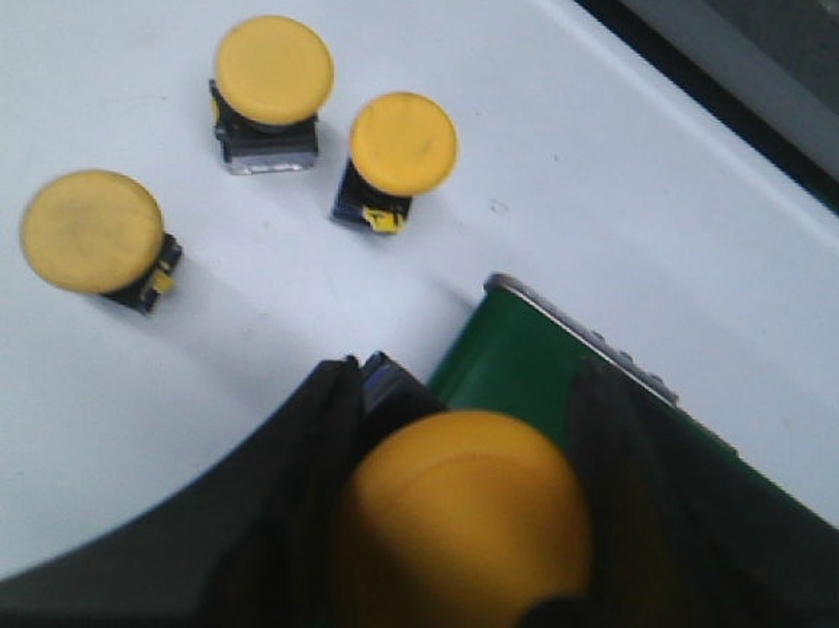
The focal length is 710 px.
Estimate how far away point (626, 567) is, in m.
0.093
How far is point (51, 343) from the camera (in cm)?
26.7
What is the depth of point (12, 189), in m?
0.274
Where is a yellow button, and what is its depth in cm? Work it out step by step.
Location: (92, 232)
Edges: (92, 170), (92, 292)
Size in pixels = 292 - 170 = 122 px
True size ≈ 3.7 cm
Distance = focal length · true size / size in pixels = 710 · 3.7 / 122 = 21.5 cm
